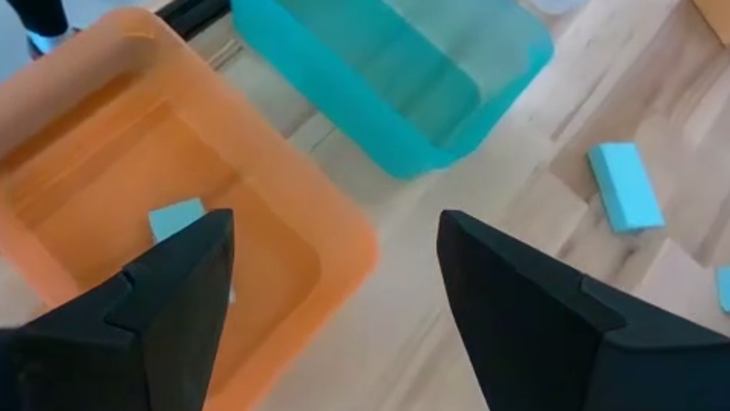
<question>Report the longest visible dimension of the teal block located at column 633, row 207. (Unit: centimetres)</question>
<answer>6.1cm</answer>
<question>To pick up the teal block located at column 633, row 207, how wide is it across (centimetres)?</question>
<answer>3.4cm</answer>
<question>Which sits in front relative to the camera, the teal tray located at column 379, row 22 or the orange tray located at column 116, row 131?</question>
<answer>The orange tray</answer>
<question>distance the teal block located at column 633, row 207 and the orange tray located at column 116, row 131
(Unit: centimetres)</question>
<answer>34.3cm</answer>
